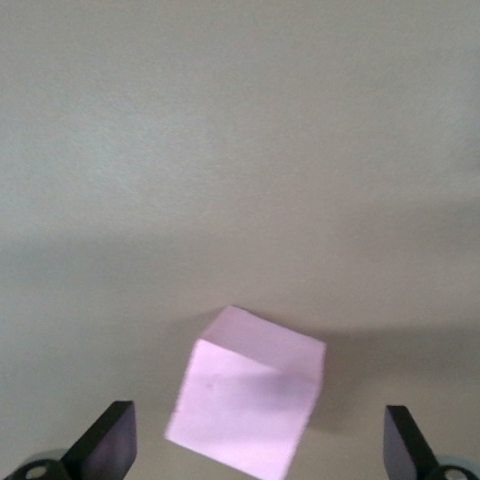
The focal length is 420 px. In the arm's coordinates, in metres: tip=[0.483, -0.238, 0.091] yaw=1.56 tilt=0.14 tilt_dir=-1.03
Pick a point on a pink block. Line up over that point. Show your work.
Pink block: at (249, 406)
Where the gripper would land: (274, 384)
Error right in the picture ~ -0.012 m
Error up in the picture ~ -0.012 m
Picture right, in the arm's axes = (cos(yaw), sin(yaw)) = (cos(1.56), sin(1.56)) = (0.011, 1.000)
Picture up, in the arm's axes = (-sin(yaw), cos(yaw)) = (-1.000, 0.011)
Move = error right * picture right + error up * picture up = -0.012 * (0.011, 1.000) + (-0.012) * (-1.000, 0.011) = (0.012, -0.012) m
New position = tip + move = (0.483, -0.238) + (0.012, -0.012) = (0.495, -0.250) m
Distance to move = sqrt(0.012**2 + (-0.012)**2) = 0.017 m
Lined up before the move (within 0.02 m)? 0.017 < 0.02, so yes
